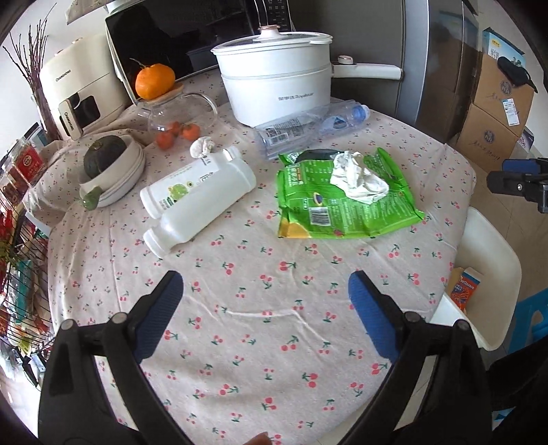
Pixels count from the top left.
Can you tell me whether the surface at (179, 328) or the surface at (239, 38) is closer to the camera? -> The surface at (179, 328)
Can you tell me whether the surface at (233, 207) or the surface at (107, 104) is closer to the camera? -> The surface at (233, 207)
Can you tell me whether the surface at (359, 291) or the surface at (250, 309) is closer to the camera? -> The surface at (359, 291)
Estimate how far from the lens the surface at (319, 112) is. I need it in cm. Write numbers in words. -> Thirty-one centimetres
